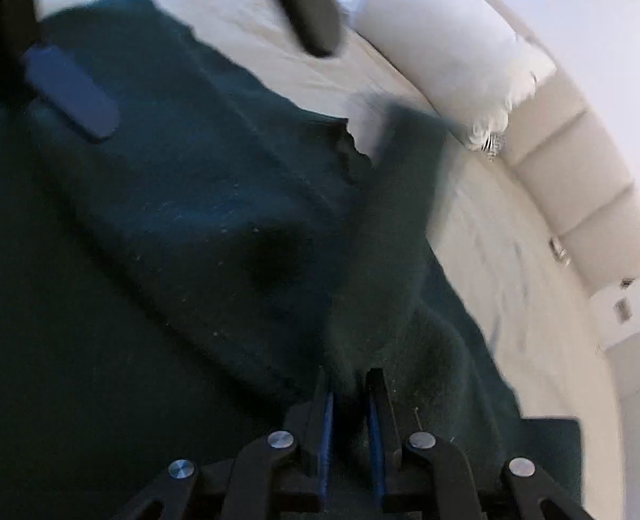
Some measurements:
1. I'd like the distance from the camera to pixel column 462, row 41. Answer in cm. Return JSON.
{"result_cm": 71.8}
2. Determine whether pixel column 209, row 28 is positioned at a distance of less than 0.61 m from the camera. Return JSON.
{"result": true}
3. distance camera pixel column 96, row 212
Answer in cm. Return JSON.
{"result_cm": 9.7}
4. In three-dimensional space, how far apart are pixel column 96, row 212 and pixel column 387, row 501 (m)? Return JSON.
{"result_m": 0.124}
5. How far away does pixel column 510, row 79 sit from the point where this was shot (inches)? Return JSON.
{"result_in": 27.9}
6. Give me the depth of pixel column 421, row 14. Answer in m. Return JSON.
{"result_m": 0.724}
